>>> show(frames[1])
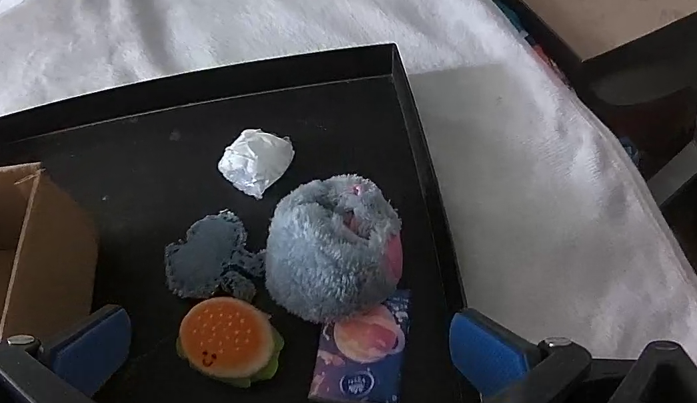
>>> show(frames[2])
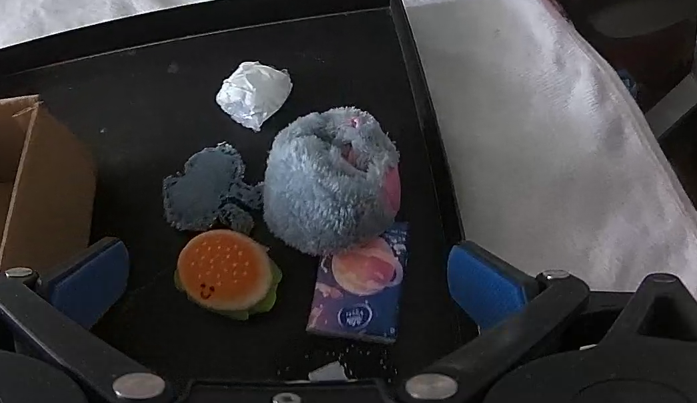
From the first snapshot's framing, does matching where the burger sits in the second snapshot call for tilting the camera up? no
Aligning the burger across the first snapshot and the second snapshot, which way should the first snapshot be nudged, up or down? up
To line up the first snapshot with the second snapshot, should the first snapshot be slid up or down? up
